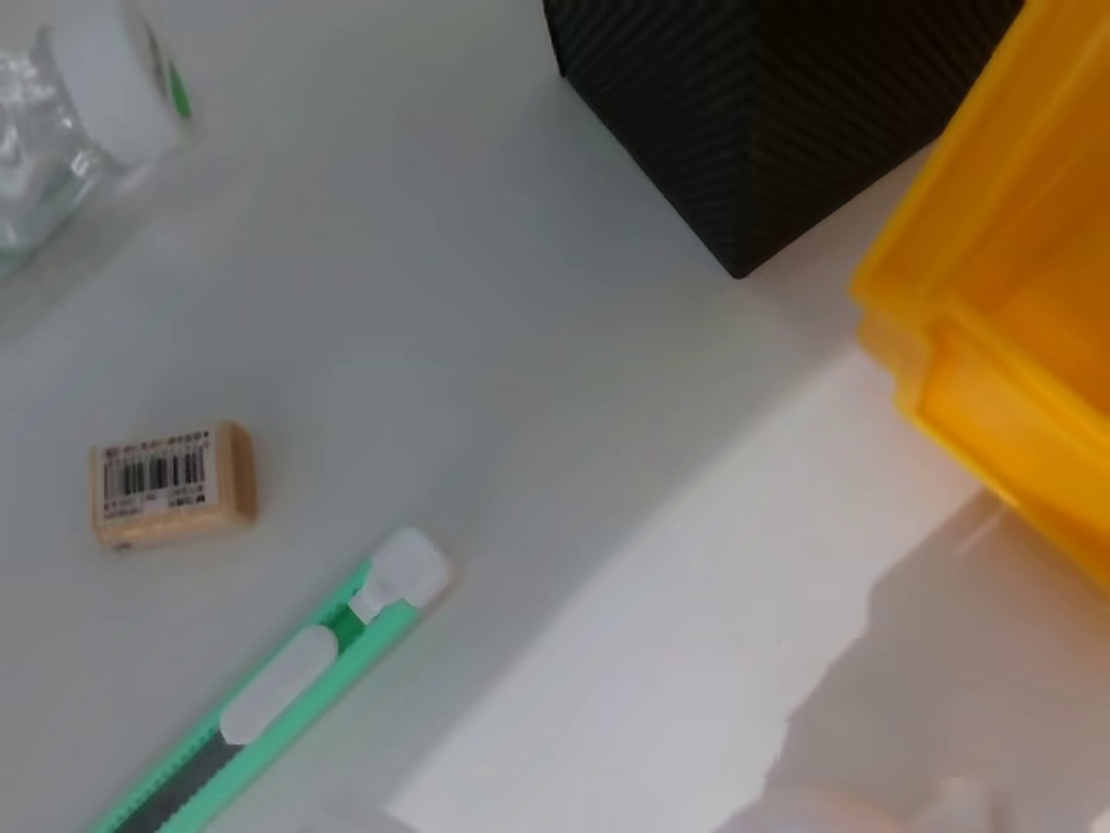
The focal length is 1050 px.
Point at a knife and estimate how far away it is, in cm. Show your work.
Pixel: (278, 710)
Edge pixels: (249, 674), (303, 728)
Apparent size = √((303 − 249)² + (728 − 674)²) = 76 px
Actual size ≈ 1.5 cm
Distance from the camera = focal length × actual size / apparent size = 1050 × 1.5 / 76 = 20.7 cm
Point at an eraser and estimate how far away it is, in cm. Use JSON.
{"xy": [176, 488], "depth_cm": 22.3}
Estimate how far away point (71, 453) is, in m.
0.243
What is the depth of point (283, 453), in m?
0.236
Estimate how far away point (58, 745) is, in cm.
22.4
